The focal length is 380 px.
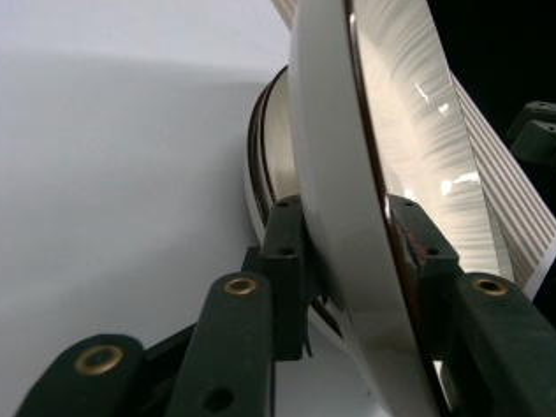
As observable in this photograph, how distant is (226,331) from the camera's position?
60 mm

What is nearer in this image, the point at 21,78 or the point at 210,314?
the point at 210,314

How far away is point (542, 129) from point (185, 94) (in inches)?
7.53

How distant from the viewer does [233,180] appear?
185 millimetres

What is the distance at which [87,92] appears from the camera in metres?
0.16

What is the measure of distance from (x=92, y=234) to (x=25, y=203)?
22mm

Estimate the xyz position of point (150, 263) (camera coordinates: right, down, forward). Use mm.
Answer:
(-46, 20, 143)

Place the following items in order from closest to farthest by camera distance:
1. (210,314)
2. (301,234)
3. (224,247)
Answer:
(210,314), (301,234), (224,247)

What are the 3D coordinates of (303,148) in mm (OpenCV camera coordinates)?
(5, -12, 74)

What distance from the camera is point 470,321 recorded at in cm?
6.1

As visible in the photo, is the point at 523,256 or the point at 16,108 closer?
the point at 16,108

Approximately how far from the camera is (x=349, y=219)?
0.07 meters

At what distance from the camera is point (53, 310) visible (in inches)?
4.70

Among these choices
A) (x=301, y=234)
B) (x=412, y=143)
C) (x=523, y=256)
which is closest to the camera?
(x=301, y=234)

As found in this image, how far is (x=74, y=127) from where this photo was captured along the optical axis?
153 mm

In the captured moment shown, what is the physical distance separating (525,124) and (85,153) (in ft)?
0.75

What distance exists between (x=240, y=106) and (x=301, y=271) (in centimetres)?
15.4

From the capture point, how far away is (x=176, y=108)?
0.19 metres

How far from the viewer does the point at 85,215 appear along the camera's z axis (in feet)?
0.46

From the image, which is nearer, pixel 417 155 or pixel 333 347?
pixel 333 347

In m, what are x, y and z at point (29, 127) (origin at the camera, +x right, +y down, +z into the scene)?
(-0.089, -0.029, 0.143)

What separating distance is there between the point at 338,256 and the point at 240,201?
0.375 feet

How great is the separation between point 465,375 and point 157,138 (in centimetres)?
15.0
